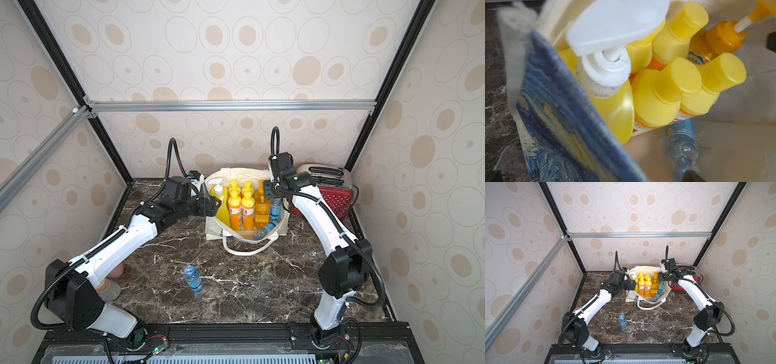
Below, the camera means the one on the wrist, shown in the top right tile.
* **farther target (pixel column 697, row 39, the white pump located at column 615, row 22):** pixel column 697, row 39
* **farther from camera (pixel column 677, row 79 vs pixel column 491, row 83):** pixel column 491, row 83
* **farthest of pixel column 668, row 140 and pixel column 503, row 174:** pixel column 668, row 140
* **the white pump located at column 615, row 22 ↔ pixel column 697, row 39 distance:** 19 centimetres
* **pixel column 497, row 180 camera distance:** 8 centimetres
* **distance camera to pixel column 708, row 38:** 23 centimetres
* **line length pixel column 497, row 180 to pixel column 503, row 174:** 23 centimetres
